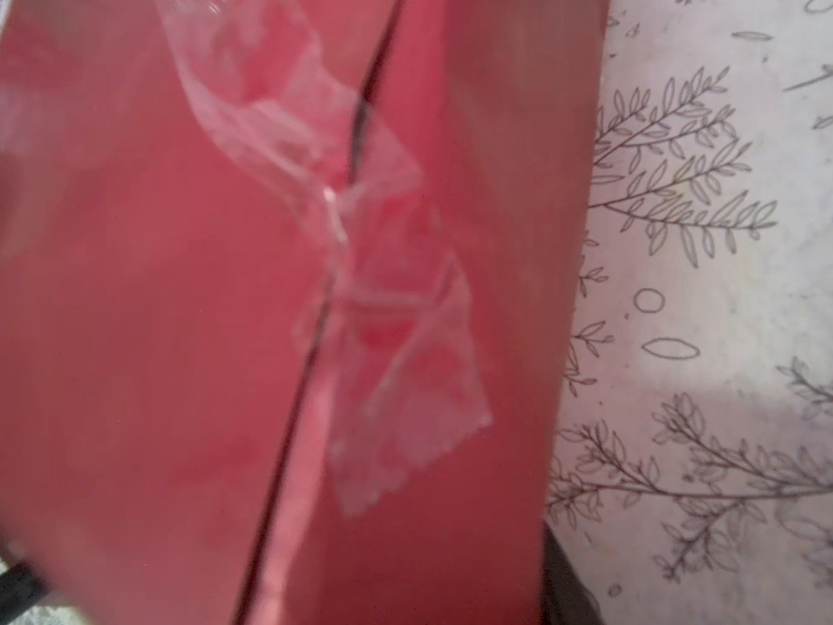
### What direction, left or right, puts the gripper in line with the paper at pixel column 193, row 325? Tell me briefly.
left

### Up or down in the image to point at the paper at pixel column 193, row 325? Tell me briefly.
It has to go up to point at the paper at pixel column 193, row 325.

